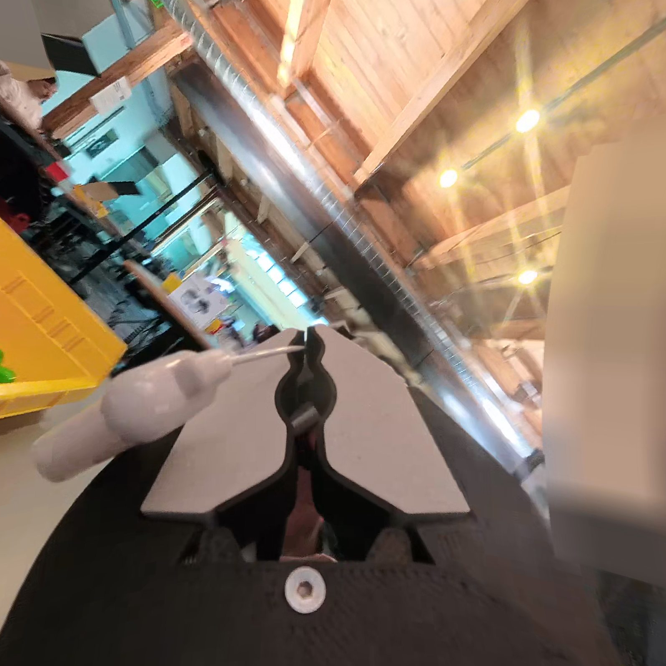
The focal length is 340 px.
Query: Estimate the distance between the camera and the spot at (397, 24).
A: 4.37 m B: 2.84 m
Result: B: 2.84 m
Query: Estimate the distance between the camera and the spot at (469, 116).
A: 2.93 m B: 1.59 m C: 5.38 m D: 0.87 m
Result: A: 2.93 m
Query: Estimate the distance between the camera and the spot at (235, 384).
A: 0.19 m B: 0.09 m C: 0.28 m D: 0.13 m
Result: B: 0.09 m
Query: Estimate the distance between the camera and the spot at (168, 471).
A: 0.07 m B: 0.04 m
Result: A: 0.07 m
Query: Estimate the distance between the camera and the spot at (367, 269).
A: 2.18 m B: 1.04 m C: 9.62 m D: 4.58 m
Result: D: 4.58 m
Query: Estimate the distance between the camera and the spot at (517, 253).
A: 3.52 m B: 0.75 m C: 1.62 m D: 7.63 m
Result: A: 3.52 m
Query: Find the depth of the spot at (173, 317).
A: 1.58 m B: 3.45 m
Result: A: 1.58 m
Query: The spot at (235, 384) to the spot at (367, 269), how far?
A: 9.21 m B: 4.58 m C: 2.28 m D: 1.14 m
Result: B: 4.58 m
